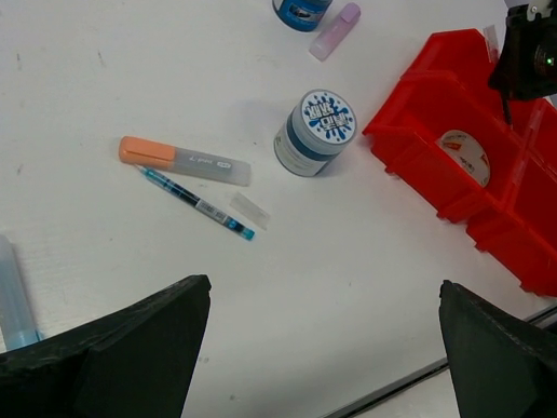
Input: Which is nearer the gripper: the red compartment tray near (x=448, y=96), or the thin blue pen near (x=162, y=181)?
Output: The thin blue pen
